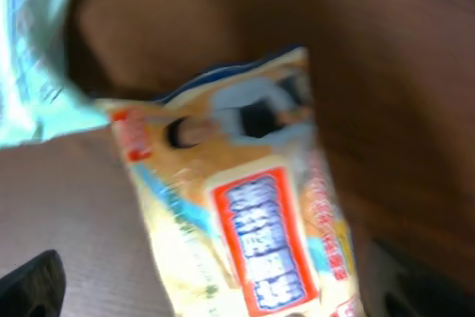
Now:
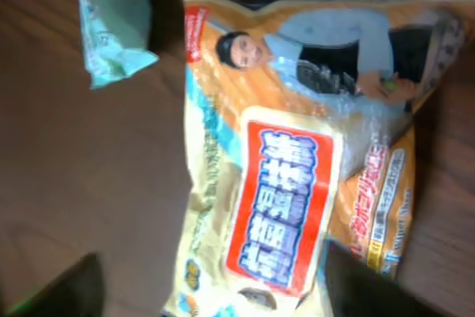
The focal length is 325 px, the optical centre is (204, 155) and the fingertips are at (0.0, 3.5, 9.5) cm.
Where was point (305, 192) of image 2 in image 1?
[277, 219]
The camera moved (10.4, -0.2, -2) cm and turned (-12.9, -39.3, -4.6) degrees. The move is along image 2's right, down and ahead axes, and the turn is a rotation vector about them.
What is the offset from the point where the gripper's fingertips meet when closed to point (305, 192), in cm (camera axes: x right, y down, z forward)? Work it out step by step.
In image 1: (277, 219)
Lens distortion: small
With the camera's turn undone = (277, 219) rotated by (12.9, 39.3, 4.6) degrees = (604, 177)
Disparity in x = 604 - 305 = 299 px
Pixels from centre = 604 - 204 = 400 px
Depth = (focal length · move right - pixels from centre · move ahead) / disparity = (325 · 10.4 - 400 · (-2)) / 299 = (3380 - (-800)) / 299 = 4180 / 299 = 14.0 cm
Right of the camera = (x - centre x) · depth / focal length = (305 - 204) · 14.0 / 325 = 4.4 cm
Down from the camera = (y - centre y) · depth / focal length = (192 - 155) · 14.0 / 325 = 1.6 cm
From the fingertips = (right, down, depth) - fingertips = (4.4, 1.6, 14.0) - (0.0, 3.5, 9.5) = (4.4, -1.9, 4.5) cm
Is that point where the fingertips would close? no
